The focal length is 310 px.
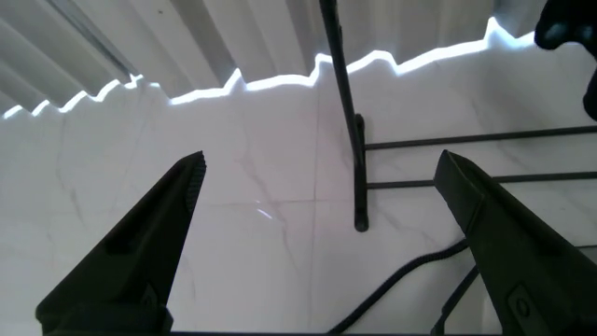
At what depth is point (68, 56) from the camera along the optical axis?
4.193 feet

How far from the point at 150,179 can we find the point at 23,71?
2.720 ft

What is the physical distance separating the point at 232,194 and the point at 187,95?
0.529 m

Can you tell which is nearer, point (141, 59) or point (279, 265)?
point (279, 265)

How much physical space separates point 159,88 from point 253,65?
47.3 cm

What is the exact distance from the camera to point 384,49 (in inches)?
41.58

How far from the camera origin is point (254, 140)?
1106 millimetres

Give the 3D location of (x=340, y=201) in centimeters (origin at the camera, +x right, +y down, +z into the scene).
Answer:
(14.1, 9.9, 92.9)

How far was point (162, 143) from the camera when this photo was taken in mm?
1195

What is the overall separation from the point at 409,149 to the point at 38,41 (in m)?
1.470

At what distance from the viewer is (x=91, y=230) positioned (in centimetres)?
108.0

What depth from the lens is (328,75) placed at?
1154 millimetres

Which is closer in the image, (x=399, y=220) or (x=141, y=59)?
(x=399, y=220)

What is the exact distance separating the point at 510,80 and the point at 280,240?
2.939 ft

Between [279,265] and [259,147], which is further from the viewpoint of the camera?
[259,147]

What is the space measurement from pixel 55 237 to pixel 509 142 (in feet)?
5.135

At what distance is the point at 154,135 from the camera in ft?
4.015

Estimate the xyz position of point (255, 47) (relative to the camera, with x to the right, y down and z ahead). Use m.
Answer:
(-0.140, -0.444, 1.106)

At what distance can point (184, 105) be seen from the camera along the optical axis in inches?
49.90

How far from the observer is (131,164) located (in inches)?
46.56

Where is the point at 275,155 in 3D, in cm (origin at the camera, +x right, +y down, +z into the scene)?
(-6.2, -4.6, 105.6)
